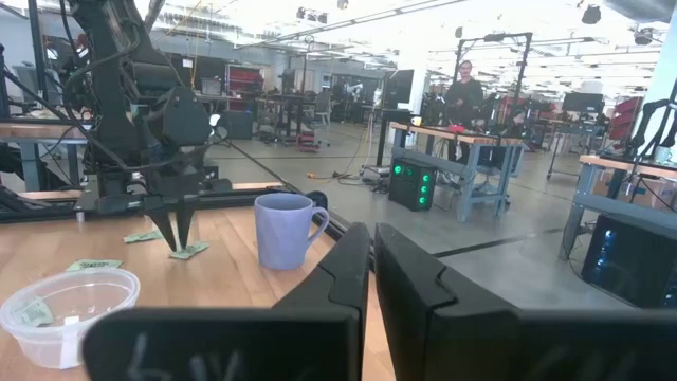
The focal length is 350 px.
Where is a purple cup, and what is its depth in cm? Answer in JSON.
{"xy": [284, 227], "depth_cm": 49.7}
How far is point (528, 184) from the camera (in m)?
5.265
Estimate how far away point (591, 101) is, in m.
4.575
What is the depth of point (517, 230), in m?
3.411
